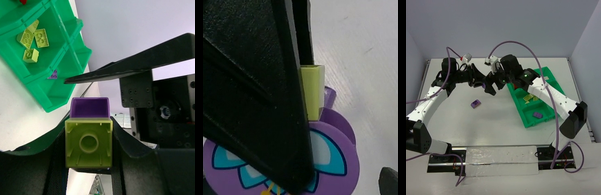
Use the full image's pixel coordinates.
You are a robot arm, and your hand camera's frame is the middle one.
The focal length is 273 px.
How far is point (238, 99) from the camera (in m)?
0.091
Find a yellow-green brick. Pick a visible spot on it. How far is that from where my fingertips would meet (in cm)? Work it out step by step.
Where the fingertips would meet: at (301, 172), depth ≈ 14.9 cm
Yellow-green brick: at (312, 88), depth ≈ 9.8 cm
Ahead = object depth − fingertip depth = 9.8 − 14.9 = -5.1 cm
Right of the fingertips ≈ 0.6 cm
Down from the fingertips ≈ -3.7 cm
Total distance = √(ahead² + right² + down²) = √((-5.1)² + 0.6² + (-3.7)²) = 6.3 cm
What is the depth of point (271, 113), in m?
0.092
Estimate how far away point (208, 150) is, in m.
0.108
